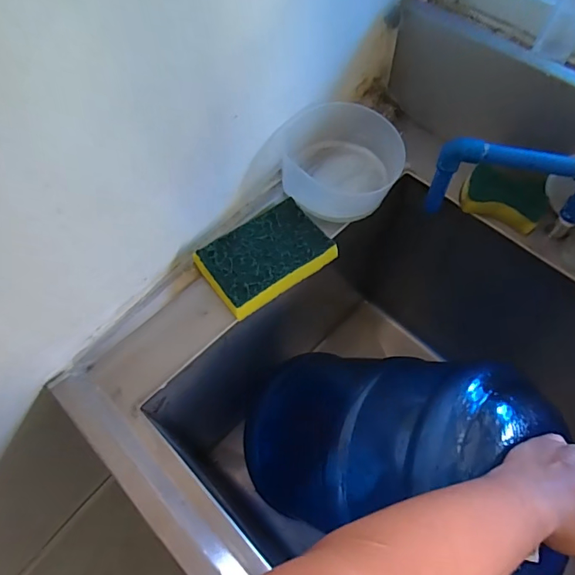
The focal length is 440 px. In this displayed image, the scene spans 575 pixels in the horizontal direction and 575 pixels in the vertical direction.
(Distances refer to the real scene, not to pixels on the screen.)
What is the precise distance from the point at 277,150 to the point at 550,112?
328 millimetres

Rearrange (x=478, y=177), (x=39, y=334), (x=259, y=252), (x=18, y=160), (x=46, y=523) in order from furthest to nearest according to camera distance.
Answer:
1. (x=46, y=523)
2. (x=478, y=177)
3. (x=259, y=252)
4. (x=39, y=334)
5. (x=18, y=160)

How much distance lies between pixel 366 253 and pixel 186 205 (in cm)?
42.0

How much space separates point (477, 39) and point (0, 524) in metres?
0.88

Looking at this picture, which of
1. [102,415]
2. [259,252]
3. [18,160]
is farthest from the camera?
[259,252]

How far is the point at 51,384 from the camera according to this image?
0.46 metres

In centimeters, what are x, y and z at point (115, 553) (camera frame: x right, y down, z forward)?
(-37.7, 58.3, 95.9)

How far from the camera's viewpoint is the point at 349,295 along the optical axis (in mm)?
925

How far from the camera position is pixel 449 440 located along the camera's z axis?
0.41m

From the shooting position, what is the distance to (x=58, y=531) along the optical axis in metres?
0.71

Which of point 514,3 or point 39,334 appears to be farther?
point 514,3

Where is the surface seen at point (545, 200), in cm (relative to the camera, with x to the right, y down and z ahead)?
(32.7, -11.1, 55.5)

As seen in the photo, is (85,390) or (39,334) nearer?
(39,334)

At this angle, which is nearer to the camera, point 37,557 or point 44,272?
point 44,272

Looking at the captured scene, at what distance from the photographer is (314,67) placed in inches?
20.29

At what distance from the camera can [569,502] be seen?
34.2 cm

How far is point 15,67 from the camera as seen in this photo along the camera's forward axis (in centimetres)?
26.0

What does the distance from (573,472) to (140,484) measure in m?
0.38

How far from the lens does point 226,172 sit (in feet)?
1.63

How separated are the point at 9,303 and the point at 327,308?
63.2cm

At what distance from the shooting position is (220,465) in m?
0.76

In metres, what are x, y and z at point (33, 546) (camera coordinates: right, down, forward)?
(-0.395, 0.403, 0.680)

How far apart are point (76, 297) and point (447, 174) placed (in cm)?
42.7
